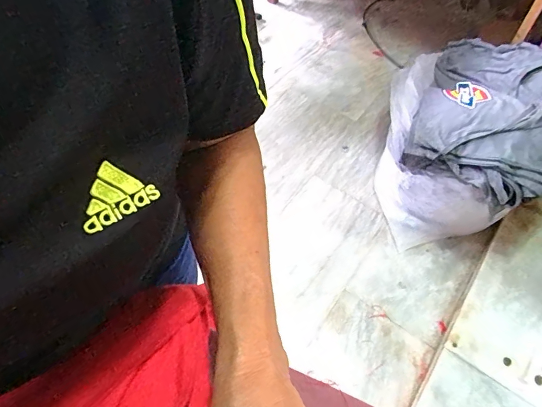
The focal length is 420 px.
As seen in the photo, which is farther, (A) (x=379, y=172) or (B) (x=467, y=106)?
(A) (x=379, y=172)

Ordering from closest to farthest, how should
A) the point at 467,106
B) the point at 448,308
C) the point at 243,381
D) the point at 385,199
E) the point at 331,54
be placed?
the point at 243,381 < the point at 467,106 < the point at 448,308 < the point at 385,199 < the point at 331,54

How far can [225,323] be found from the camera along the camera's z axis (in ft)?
0.828

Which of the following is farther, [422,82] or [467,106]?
[422,82]

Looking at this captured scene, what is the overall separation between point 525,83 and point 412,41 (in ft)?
2.427

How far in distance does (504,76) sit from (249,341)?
1285 mm

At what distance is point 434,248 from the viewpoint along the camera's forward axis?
1.346 metres

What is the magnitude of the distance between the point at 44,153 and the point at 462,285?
1.259m

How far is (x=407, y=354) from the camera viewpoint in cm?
116.3

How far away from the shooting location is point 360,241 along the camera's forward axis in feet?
4.483

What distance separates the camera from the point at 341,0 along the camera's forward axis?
6.453 ft

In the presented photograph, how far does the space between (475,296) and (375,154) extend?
56.4cm

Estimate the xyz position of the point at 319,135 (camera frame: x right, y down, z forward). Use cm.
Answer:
(18.6, -25.9, 159.6)

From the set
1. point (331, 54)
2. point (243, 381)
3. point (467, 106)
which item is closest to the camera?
point (243, 381)

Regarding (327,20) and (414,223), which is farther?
(327,20)

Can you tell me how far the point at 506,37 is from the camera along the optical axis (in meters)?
2.065

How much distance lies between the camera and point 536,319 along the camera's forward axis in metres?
1.186

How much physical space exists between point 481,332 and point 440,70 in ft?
2.690

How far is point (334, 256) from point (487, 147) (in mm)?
603

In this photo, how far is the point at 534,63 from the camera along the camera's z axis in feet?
3.929

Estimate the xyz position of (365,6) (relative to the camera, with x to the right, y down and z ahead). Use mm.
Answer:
(440, -915, 1939)

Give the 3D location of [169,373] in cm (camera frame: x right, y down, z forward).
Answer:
(-6.7, 11.2, 27.7)

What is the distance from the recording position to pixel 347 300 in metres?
1.228
